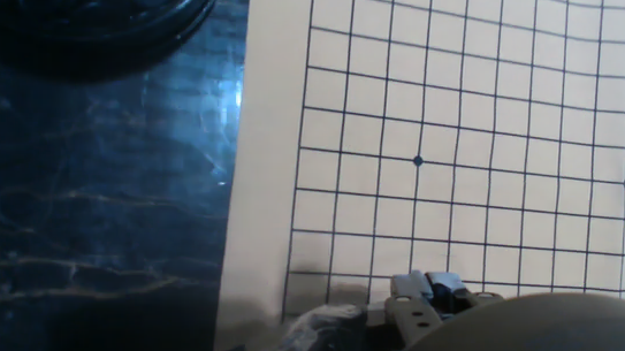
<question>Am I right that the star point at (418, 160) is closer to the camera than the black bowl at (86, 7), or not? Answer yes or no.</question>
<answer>No</answer>
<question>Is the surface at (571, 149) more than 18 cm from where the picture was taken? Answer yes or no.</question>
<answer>Yes</answer>
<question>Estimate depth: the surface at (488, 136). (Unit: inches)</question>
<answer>The camera is 12 in from the surface at (488, 136).</answer>
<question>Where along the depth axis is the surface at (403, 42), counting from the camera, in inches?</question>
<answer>That's 12 in.</answer>
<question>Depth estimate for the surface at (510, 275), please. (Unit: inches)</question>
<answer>Estimated at 12 in.</answer>
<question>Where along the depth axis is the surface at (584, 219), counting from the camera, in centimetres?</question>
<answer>That's 32 cm.</answer>
